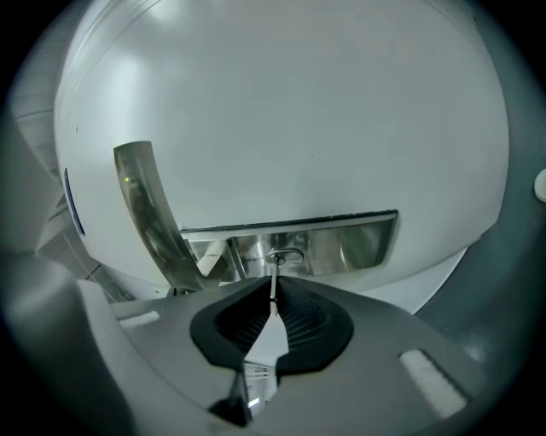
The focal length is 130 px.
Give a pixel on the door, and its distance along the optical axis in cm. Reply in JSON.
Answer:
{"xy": [299, 111], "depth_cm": 17.1}

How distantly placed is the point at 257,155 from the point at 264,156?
1.3 centimetres

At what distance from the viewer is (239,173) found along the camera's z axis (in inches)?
8.40

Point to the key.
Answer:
(273, 282)

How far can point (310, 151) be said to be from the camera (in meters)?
0.195

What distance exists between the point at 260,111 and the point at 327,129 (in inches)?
4.38

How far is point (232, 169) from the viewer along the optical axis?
0.211 meters

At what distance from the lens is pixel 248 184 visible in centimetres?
22.1

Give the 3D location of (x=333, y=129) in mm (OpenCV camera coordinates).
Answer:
(94, -140, 179)

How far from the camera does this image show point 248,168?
21.0 cm

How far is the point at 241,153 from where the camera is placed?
0.658 feet

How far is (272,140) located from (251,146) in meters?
0.037

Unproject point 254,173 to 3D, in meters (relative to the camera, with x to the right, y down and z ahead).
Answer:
(-0.038, -0.072, 0.213)

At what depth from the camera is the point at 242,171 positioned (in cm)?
21.2

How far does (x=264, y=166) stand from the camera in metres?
0.208

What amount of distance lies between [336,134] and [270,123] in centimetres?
11.0
